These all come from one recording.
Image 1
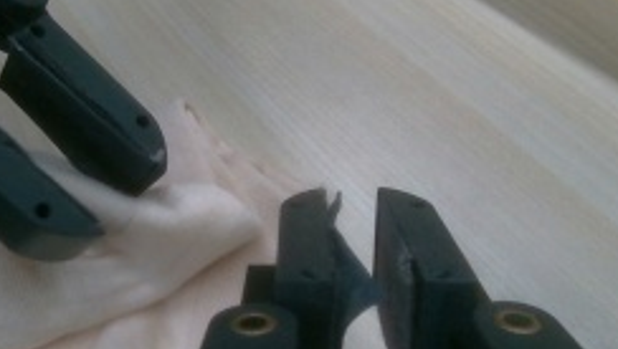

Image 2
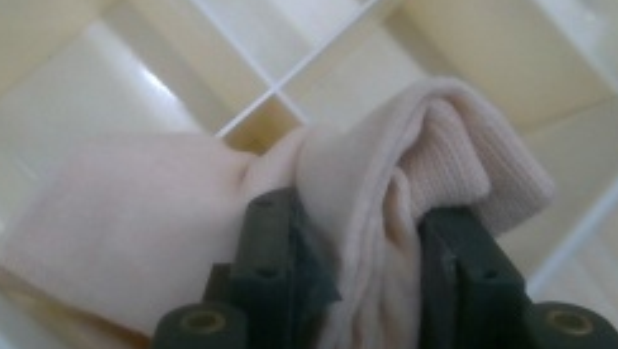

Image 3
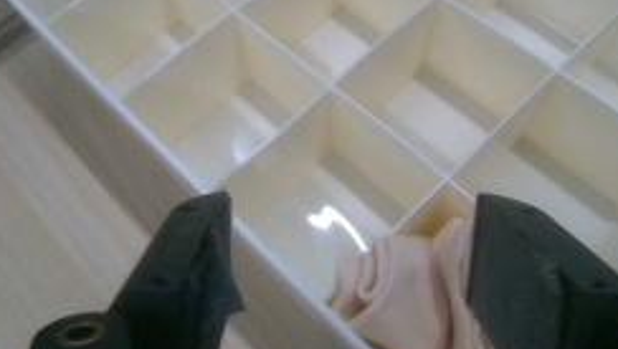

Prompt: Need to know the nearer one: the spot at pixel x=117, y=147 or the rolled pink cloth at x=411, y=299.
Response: The rolled pink cloth at x=411, y=299

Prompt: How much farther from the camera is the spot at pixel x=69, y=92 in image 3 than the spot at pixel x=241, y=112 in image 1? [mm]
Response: 95 mm

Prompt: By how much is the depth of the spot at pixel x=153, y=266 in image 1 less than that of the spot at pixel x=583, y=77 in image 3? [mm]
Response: 120 mm

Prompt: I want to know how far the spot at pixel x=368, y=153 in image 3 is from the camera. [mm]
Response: 231 mm

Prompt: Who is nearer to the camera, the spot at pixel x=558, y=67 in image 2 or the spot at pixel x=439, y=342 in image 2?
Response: The spot at pixel x=439, y=342 in image 2

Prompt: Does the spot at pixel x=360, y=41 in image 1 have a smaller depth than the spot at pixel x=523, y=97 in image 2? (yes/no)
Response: No

